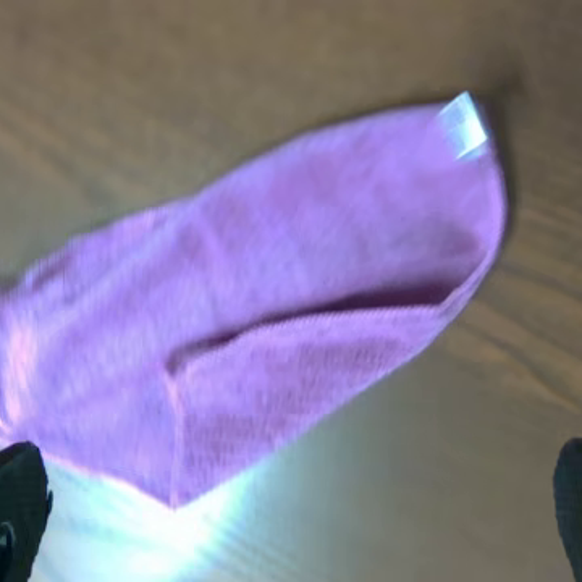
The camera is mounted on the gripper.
Input: Give the small white tag's location relative to the fingertip point as (x, y, z) in cm; axes follow the camera with x right, y down, z forward.
Output: (8.2, -11.6, 15.8)
